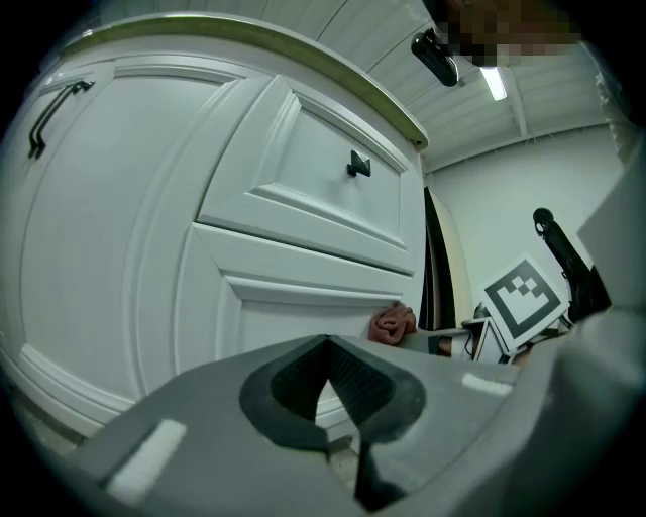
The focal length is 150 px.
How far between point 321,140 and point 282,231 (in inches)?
5.17

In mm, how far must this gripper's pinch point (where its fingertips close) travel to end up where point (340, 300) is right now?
51

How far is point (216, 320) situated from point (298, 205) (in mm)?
121

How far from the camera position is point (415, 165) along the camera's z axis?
0.28 meters

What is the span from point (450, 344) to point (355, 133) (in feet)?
0.94

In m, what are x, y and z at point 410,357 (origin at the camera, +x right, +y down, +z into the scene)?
(0.047, 0.054, 0.068)

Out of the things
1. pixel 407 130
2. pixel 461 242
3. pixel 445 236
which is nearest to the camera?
pixel 407 130

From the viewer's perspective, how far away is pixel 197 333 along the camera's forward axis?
3.50 inches

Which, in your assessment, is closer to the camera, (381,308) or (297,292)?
(297,292)

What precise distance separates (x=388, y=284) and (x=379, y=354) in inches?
5.49

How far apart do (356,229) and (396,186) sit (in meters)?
0.14

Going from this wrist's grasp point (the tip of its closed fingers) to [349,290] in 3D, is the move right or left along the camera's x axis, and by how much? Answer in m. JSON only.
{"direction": "right", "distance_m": 0.020}

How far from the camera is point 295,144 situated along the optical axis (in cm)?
14.2

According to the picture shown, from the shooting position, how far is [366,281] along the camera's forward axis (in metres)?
0.18

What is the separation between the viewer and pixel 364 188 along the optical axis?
0.19 m

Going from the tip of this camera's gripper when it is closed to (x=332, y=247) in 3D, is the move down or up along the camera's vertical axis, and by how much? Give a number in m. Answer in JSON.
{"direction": "up", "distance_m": 0.065}

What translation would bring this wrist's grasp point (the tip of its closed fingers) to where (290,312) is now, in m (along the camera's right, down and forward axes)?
(-0.039, -0.004, 0.024)

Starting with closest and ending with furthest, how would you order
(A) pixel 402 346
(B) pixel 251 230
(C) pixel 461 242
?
(B) pixel 251 230, (A) pixel 402 346, (C) pixel 461 242

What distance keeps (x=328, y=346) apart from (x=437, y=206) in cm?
220.9

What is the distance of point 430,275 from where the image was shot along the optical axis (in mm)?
1484

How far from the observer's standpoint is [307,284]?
13.8 centimetres

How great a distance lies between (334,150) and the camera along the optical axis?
0.560ft

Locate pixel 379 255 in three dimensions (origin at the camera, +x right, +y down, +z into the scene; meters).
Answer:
(0.071, -0.005, 0.191)

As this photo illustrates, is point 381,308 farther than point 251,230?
Yes

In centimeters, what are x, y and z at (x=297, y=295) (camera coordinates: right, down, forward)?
(-2.4, 3.2, 13.3)

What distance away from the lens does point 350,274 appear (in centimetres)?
16.5

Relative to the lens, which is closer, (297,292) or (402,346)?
(297,292)
